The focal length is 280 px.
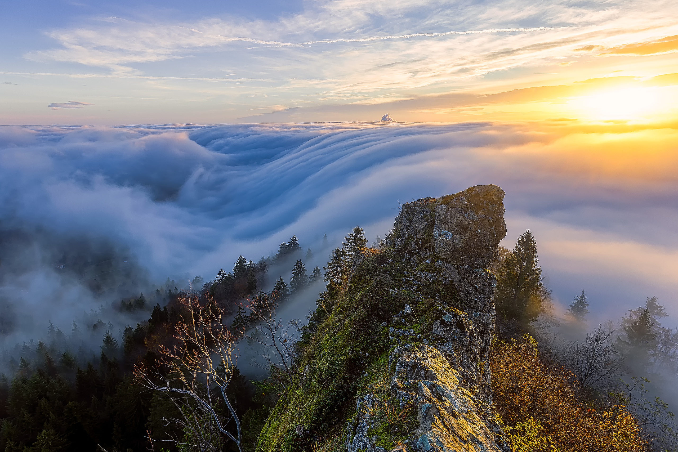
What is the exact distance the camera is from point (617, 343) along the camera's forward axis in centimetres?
6078

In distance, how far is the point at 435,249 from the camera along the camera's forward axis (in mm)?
13906

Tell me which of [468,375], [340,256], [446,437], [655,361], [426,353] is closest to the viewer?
[446,437]

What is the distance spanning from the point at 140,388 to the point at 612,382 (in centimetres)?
6049

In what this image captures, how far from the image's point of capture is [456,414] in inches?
245

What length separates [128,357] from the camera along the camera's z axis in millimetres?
51938

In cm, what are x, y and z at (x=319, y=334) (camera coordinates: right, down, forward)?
(-94, 529, 1390)

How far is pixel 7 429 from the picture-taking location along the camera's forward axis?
91.2ft

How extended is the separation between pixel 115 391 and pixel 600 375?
196 ft

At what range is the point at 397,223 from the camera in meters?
17.1

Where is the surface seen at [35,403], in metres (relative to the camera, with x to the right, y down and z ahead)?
(-36.73, 21.48, 34.34)

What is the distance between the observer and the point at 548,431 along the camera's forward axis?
58.1ft

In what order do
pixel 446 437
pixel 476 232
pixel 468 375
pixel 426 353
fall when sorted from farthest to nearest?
1. pixel 476 232
2. pixel 468 375
3. pixel 426 353
4. pixel 446 437

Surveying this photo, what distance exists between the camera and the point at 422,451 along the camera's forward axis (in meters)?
4.88

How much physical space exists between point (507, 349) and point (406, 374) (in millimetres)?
23277

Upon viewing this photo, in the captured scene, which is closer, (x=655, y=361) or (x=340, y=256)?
(x=340, y=256)

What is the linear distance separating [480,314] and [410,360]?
629 centimetres

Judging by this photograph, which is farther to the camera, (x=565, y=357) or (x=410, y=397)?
(x=565, y=357)

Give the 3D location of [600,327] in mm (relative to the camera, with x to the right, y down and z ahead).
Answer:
(30515, 11847, 33188)

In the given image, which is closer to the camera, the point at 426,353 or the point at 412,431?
the point at 412,431

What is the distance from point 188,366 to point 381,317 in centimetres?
703

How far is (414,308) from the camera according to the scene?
11.1 m

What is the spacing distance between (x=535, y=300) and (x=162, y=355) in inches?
1988
